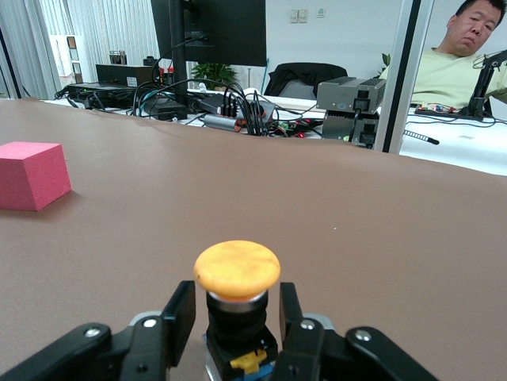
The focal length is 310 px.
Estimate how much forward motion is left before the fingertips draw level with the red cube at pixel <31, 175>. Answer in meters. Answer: The gripper's remaining advance to be level with the red cube at pixel <31, 175> is 0.156m.
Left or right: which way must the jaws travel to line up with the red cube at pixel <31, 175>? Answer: The side of the gripper that the red cube at pixel <31, 175> is on is the left.
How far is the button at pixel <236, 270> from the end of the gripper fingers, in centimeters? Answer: The straight-line distance between the gripper tips and the button at pixel <236, 270> is 4.7cm.
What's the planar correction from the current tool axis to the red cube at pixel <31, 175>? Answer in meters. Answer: The sideways and vertical offset from the gripper's axis to the red cube at pixel <31, 175> is 0.222m left and 0.068m up.
